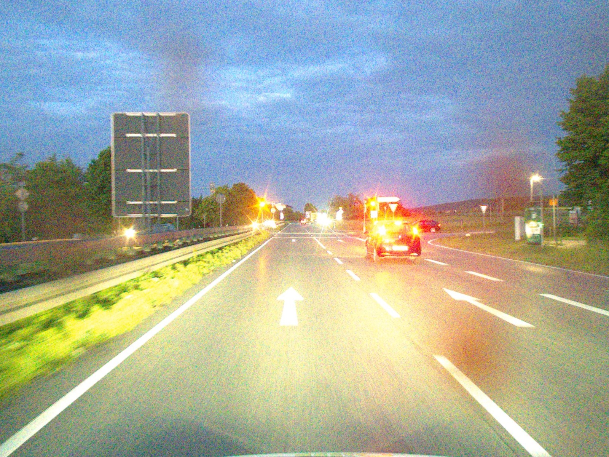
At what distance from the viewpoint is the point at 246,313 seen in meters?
9.89

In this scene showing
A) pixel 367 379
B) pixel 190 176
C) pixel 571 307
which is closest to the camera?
pixel 367 379

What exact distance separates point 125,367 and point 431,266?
50.6 feet

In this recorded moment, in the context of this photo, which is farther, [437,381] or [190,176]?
[190,176]

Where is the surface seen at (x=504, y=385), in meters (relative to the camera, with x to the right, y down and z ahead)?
(1.87, 1.40, 5.74)

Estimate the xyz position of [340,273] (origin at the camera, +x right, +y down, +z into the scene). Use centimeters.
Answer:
(102, 121, 1749)

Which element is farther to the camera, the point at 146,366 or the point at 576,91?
the point at 576,91

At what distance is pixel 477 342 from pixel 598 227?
2244cm

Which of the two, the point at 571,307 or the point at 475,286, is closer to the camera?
the point at 571,307

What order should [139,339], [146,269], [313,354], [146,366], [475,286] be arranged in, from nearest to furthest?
[146,366] < [313,354] < [139,339] < [146,269] < [475,286]

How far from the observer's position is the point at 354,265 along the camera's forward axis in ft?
67.9

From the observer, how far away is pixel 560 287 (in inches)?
552

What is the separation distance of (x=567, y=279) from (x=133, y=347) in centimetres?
1256

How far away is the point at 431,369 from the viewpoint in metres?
6.30

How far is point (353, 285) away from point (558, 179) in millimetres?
40516

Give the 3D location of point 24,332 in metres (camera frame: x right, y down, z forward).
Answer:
(-2.75, 0.97, 6.06)

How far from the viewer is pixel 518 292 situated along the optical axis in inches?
510

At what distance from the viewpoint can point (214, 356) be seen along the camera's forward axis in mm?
6877

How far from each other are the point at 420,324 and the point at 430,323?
0.26m

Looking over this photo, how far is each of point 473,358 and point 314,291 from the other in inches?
254

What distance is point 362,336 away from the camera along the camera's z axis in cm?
806

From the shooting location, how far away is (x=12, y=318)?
6.27 meters

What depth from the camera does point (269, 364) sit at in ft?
21.4
